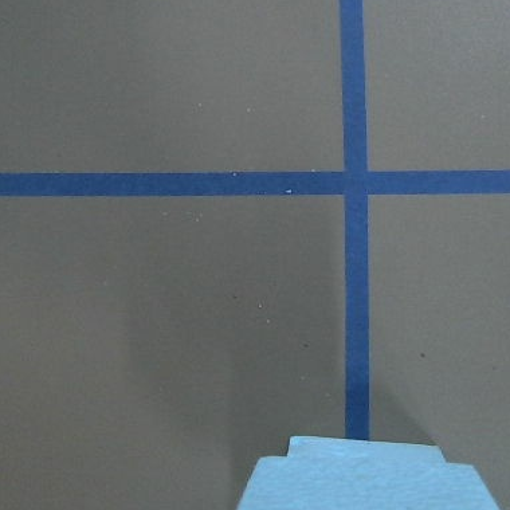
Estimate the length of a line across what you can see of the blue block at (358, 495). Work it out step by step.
True size ≈ 6.5 cm
Endpoints: (243, 495), (490, 495)
Size in the image = 490 - 243 = 247 px
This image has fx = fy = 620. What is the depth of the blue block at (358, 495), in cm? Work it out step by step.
Distance from the camera = focal length * true size / size in the image = 620 * 6.5 / 247 = 16.3 cm
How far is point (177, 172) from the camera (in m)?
0.270
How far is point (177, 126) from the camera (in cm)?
27.1
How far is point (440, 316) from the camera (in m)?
0.266
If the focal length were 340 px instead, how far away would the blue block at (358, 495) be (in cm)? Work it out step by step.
Distance from the camera = focal length * true size / size in the image = 340 * 6.5 / 247 = 8.9 cm
